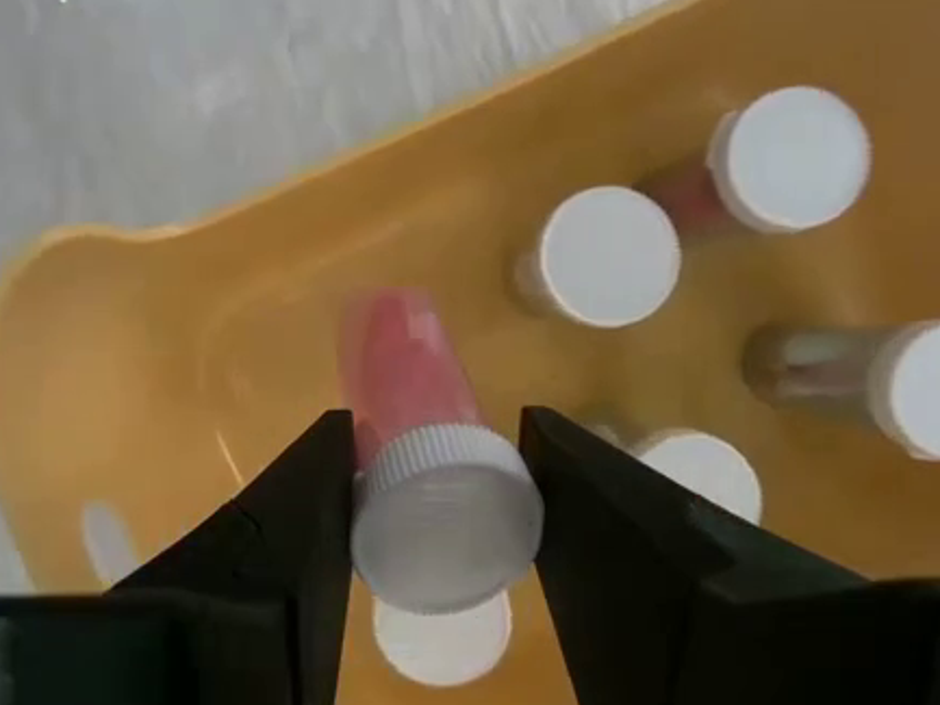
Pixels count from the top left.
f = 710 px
Prompt: What width must the gripper clear to close on the pink medicine bottle at (448, 504) (m)?
Response: around 0.020 meters

Prompt: How far away does the pink medicine bottle at (448, 504) sit from the point where this was shot (m)?
Response: around 0.086 meters

